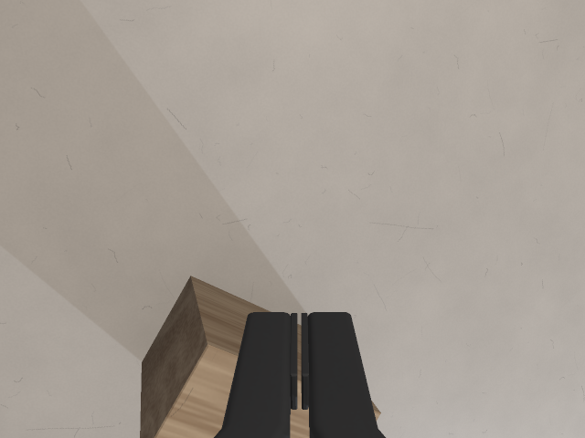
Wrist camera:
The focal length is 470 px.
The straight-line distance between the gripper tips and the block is 5.7 cm.
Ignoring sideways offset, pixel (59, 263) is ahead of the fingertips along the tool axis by 7.3 cm.
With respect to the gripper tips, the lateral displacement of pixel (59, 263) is 9.2 cm left.
